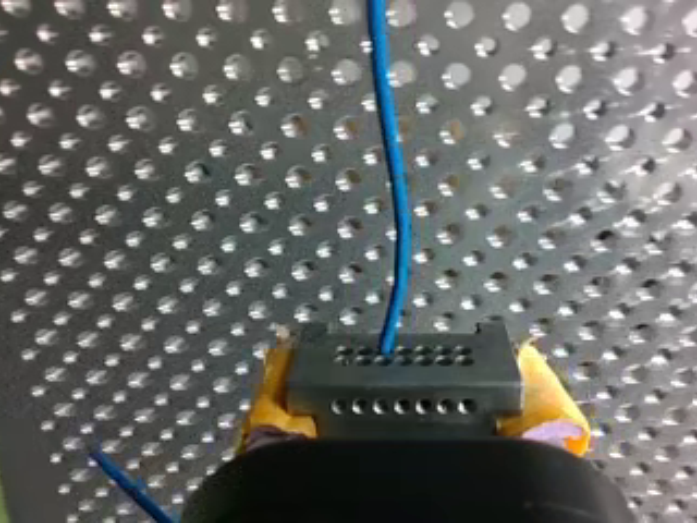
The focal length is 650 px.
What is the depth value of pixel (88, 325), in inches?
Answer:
Approx. 11.8in
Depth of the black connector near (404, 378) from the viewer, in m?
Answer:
Approx. 0.114m
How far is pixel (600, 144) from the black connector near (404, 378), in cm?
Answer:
Approx. 16.1cm
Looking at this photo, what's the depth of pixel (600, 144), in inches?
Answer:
Approx. 9.3in
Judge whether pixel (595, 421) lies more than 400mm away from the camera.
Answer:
No
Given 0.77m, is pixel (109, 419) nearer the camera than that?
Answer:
Yes
